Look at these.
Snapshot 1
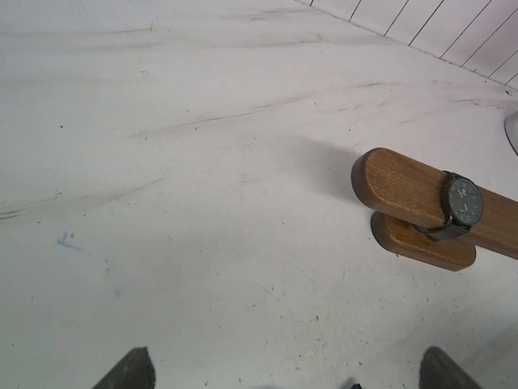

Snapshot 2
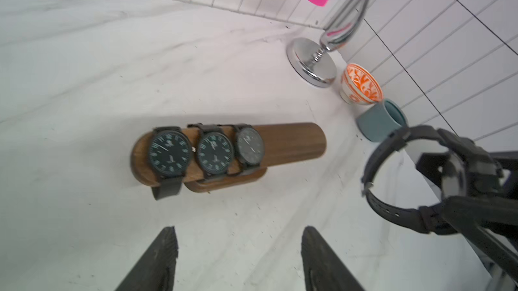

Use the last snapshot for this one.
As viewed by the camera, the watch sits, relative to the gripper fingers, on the left.
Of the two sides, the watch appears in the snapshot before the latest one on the right.
